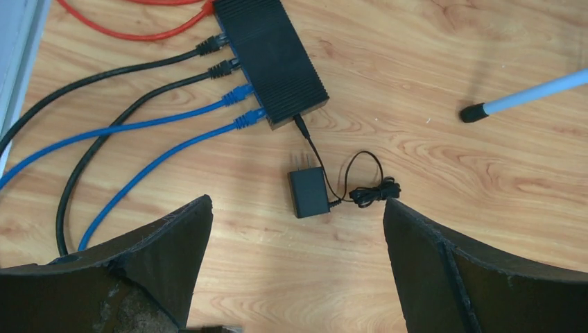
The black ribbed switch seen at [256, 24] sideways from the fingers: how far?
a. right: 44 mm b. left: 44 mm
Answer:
b. left: 44 mm
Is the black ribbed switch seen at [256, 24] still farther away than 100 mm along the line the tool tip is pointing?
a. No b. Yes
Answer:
b. Yes
